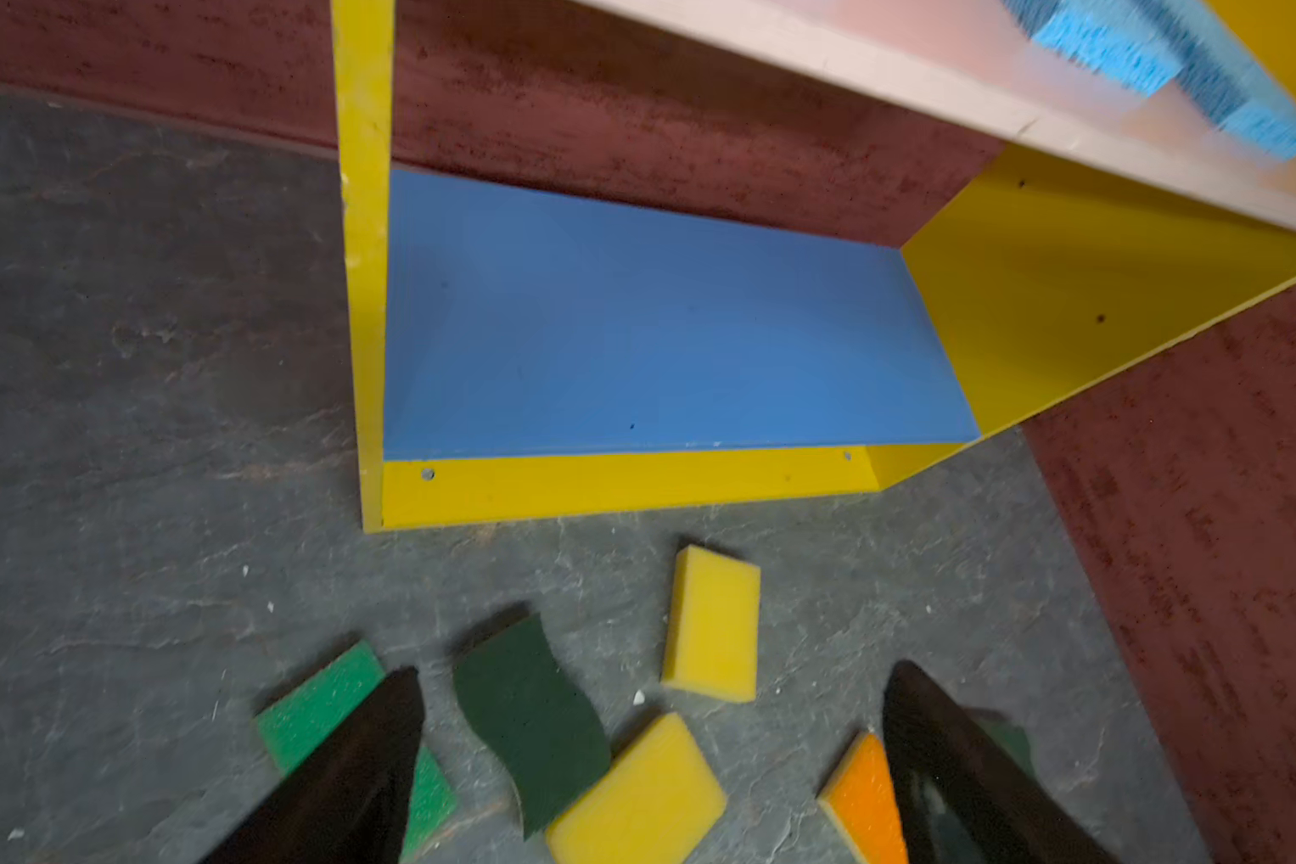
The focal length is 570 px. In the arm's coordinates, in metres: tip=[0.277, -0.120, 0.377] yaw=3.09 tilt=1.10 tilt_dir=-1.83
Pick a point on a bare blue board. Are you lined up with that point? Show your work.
Bare blue board: pixel (593, 328)
Going straight down, the gripper lands at: (439, 755)
Gap right in the image: about 0.044 m
Gap up in the image: about 0.236 m
Image right, in the arm's axes = (cos(yaw), sin(yaw)) = (cos(3.09), sin(3.09)) = (-0.999, 0.052)
Image up, in the arm's axes = (-sin(yaw), cos(yaw)) = (-0.052, -0.999)
Move = gap right * image right + gap up * image up = 0.044 * (-0.999, 0.052) + 0.236 * (-0.052, -0.999) = (-0.056, -0.233) m
Goal = tip + move = (0.277, -0.120) + (-0.056, -0.233) = (0.221, -0.353) m
Length of the move = sqrt((-0.056)^2 + (-0.233)^2) = 0.240 m
Lined up (within 0.02 m)? 0.240 >= 0.02, so no
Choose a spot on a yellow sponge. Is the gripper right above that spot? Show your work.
Yellow sponge: pixel (712, 608)
Going straight down, the gripper lands at: (439, 755)
Gap right in the image: about 0.190 m
Gap up in the image: about 0.095 m
Image right, in the arm's axes = (cos(yaw), sin(yaw)) = (cos(3.09), sin(3.09)) = (-0.999, 0.052)
Image up, in the arm's axes = (-sin(yaw), cos(yaw)) = (-0.052, -0.999)
Move = gap right * image right + gap up * image up = 0.190 * (-0.999, 0.052) + 0.095 * (-0.052, -0.999) = (-0.195, -0.085) m
Goal = tip + move = (0.277, -0.120) + (-0.195, -0.085) = (0.082, -0.205) m
Length of the move = sqrt((-0.195)^2 + (-0.085)^2) = 0.213 m
Lined up (within 0.02 m)? 0.213 >= 0.02, so no
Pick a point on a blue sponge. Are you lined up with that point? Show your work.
Blue sponge: pixel (1238, 95)
Going straight down, the gripper lands at: (439, 755)
Gap right in the image: about 0.263 m
Gap up in the image: about 0.231 m
Image right, in the arm's axes = (cos(yaw), sin(yaw)) = (cos(3.09), sin(3.09)) = (-0.999, 0.052)
Image up, in the arm's axes = (-sin(yaw), cos(yaw)) = (-0.052, -0.999)
Move = gap right * image right + gap up * image up = 0.263 * (-0.999, 0.052) + 0.231 * (-0.052, -0.999) = (-0.275, -0.217) m
Goal = tip + move = (0.277, -0.120) + (-0.275, -0.217) = (0.002, -0.337) m
Length of the move = sqrt((-0.275)^2 + (-0.217)^2) = 0.350 m
Lined up (within 0.02 m)? 0.350 >= 0.02, so no
